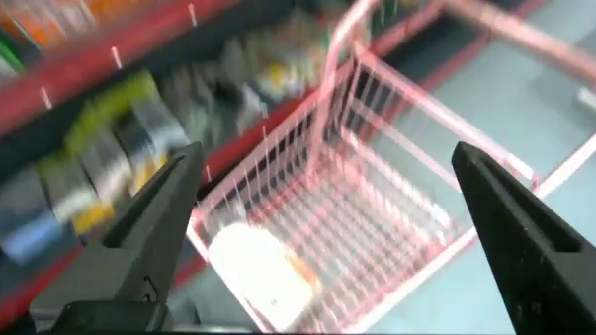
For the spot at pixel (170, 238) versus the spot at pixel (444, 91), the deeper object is the spot at pixel (444, 91).
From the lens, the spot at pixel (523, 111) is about 1.37m away.
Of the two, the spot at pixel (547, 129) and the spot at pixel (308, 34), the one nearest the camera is the spot at pixel (308, 34).
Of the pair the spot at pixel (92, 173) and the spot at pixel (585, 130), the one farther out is the spot at pixel (585, 130).
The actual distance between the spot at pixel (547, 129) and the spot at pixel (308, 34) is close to 1.07m.
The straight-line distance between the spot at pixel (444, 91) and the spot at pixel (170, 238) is 1.55m.
